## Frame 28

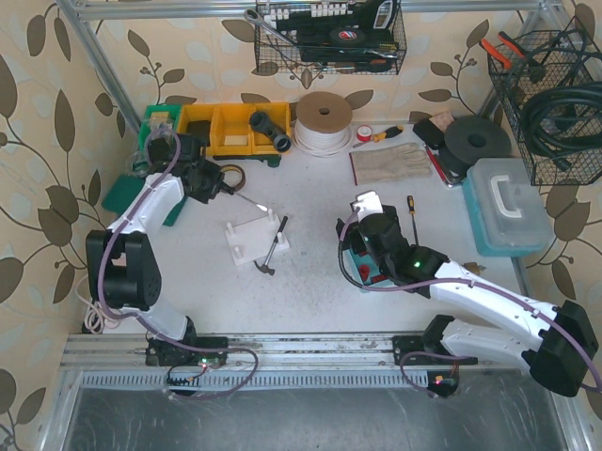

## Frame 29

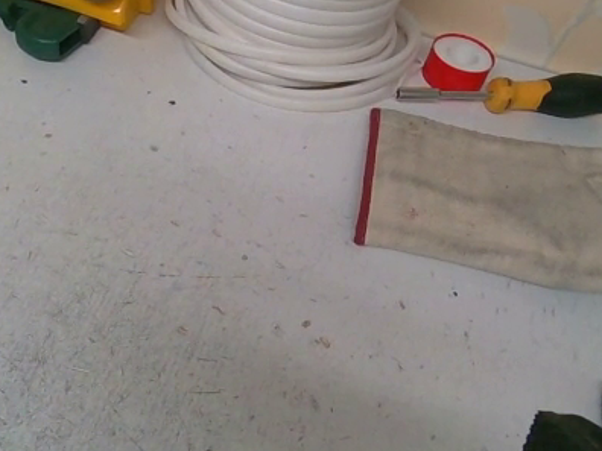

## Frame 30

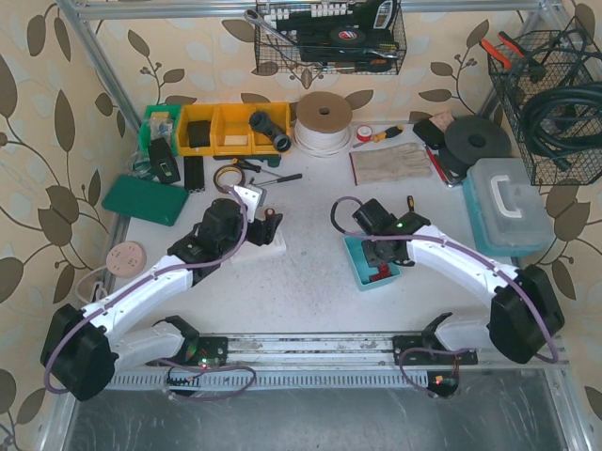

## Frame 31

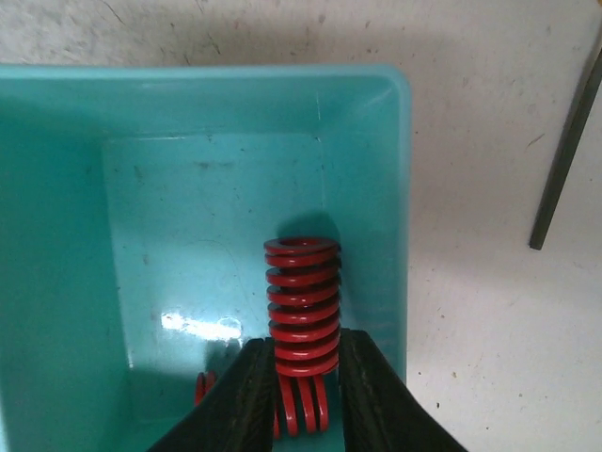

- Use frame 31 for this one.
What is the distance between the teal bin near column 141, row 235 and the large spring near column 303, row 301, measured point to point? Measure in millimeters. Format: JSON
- {"answer_mm": 74}
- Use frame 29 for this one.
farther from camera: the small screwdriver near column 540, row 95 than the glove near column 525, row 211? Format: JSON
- {"answer": true}
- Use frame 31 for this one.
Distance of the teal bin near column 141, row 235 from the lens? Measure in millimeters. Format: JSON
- {"answer_mm": 151}
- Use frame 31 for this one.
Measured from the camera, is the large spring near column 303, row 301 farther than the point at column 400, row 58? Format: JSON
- {"answer": false}
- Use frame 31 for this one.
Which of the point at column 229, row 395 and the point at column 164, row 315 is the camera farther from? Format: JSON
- {"answer": "point at column 164, row 315"}
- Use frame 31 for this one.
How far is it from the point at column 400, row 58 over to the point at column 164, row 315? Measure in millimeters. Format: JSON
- {"answer_mm": 151}
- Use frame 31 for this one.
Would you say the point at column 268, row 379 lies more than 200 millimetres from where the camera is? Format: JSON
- {"answer": false}
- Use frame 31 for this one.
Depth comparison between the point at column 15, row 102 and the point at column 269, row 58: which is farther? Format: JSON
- {"answer": "point at column 269, row 58"}
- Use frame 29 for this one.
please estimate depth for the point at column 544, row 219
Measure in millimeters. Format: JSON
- {"answer_mm": 389}
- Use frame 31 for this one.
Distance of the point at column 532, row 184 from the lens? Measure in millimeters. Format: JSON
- {"answer_mm": 176}
